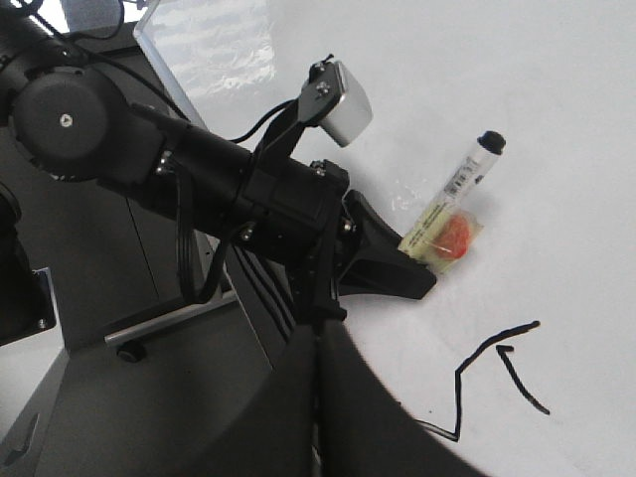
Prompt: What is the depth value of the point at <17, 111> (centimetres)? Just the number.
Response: 23.2

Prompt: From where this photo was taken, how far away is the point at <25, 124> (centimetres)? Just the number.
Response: 23.3

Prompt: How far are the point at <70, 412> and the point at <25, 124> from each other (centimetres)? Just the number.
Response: 130.2

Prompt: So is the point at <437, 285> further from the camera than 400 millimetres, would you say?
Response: No.

